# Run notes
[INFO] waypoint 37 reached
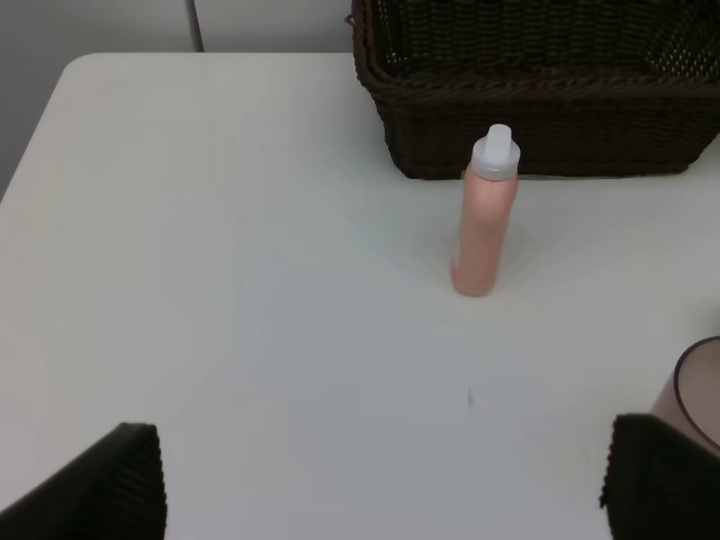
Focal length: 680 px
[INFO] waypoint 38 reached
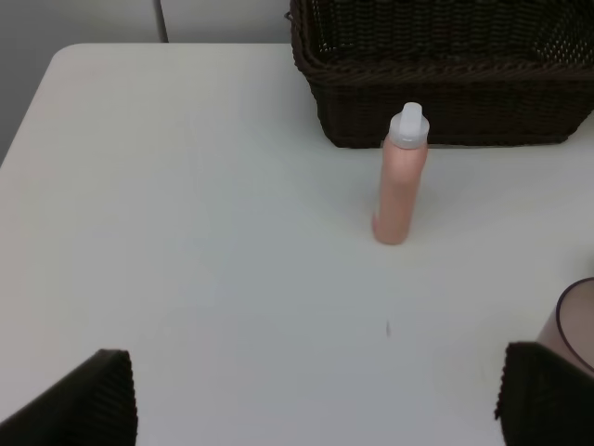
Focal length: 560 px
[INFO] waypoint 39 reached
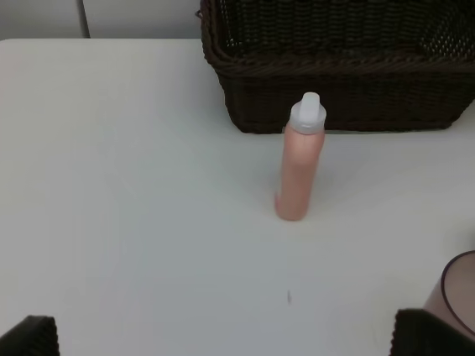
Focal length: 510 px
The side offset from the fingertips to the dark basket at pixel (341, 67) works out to 11.6 centimeters to the right.
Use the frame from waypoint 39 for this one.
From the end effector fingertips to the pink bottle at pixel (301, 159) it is 29.8 centimeters.
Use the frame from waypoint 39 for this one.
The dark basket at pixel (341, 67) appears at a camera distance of 45.9 centimeters.
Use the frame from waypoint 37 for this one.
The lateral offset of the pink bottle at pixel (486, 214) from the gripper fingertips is 7.0 centimeters to the right.
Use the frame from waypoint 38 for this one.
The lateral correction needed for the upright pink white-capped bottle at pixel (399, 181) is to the right.
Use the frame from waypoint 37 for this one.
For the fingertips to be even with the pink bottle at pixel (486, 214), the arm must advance 28.6 centimeters.
